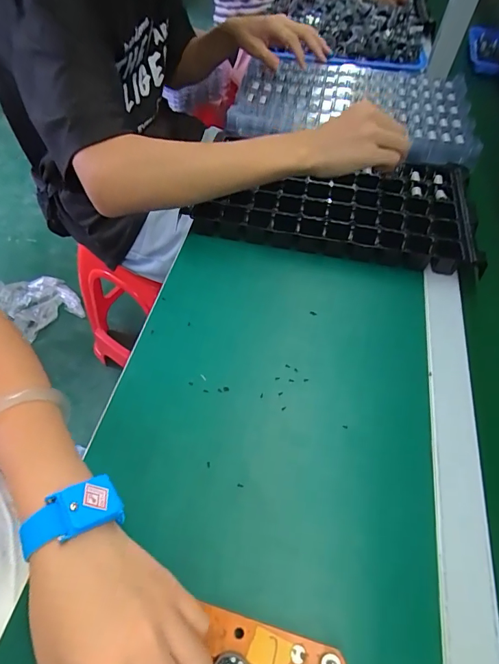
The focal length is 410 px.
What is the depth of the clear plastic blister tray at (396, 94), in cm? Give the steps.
Edge pixels: (226, 116), (480, 142)
Physical span ≈ 41.7 cm
Span in the image = √((480 - 226)² + (142 - 116)²) = 255 px
Depth = focal length × physical span / span in the image = 410 × 41.7 / 255 = 67.0 cm
